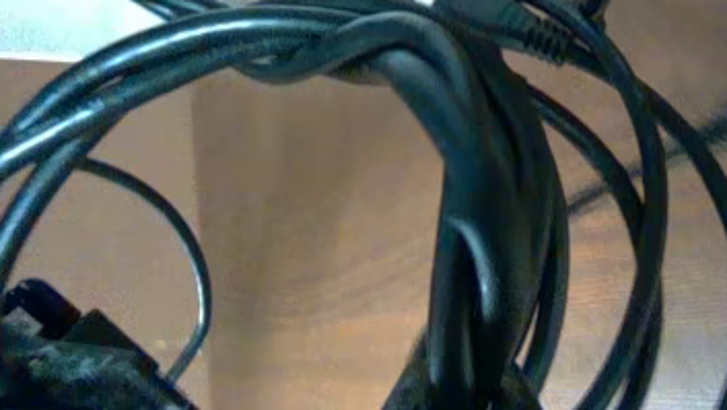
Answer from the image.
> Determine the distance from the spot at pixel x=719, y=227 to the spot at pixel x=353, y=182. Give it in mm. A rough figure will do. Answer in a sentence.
A straight line from the spot at pixel x=719, y=227 to the spot at pixel x=353, y=182 would be 321 mm long.
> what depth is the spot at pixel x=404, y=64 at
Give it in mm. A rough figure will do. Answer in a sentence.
Measured from the camera, the spot at pixel x=404, y=64 is 100 mm away.
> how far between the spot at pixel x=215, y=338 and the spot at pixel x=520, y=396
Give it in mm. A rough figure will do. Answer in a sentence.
The direct distance between the spot at pixel x=215, y=338 and the spot at pixel x=520, y=396 works out to 907 mm.
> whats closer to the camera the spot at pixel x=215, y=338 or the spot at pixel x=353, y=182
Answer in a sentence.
Between the spot at pixel x=215, y=338 and the spot at pixel x=353, y=182, the one closer to the camera is the spot at pixel x=353, y=182.
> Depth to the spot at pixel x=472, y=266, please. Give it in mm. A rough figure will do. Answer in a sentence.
The z-distance from the camera to the spot at pixel x=472, y=266 is 92 mm.
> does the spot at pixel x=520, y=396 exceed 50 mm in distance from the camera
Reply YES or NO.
YES.
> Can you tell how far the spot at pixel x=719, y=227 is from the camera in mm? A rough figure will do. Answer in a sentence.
The spot at pixel x=719, y=227 sits 224 mm from the camera.
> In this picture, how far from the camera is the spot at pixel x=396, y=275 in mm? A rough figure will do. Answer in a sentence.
The camera sees the spot at pixel x=396, y=275 at a depth of 455 mm.
